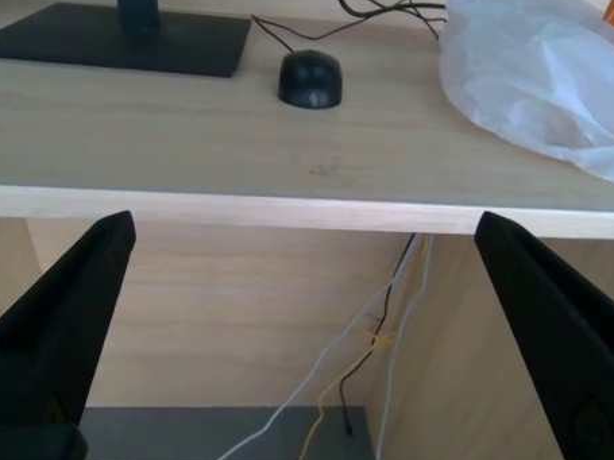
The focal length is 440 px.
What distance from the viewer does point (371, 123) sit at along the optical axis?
324 millimetres

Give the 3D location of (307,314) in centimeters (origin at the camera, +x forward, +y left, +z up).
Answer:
(91.1, 0.3, -17.8)

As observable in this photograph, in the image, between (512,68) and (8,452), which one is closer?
(8,452)

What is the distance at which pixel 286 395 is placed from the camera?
1.079m

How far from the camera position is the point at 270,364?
998 mm

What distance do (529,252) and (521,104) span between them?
22.8 centimetres

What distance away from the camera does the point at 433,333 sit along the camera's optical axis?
2.537ft

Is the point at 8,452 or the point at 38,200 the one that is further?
the point at 38,200

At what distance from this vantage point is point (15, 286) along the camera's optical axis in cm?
69.1

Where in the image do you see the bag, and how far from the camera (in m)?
(574, 74), 0.283 m

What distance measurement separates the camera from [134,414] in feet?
3.321

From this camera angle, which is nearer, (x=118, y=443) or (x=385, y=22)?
(x=385, y=22)

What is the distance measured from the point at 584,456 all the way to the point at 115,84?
0.347 m

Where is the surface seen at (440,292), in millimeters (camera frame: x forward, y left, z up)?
(753, -223, -105)

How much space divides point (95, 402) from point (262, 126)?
102.3 cm

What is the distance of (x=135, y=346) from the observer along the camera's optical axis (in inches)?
36.39

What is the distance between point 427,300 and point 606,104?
0.555 m

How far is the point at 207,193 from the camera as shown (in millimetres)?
227
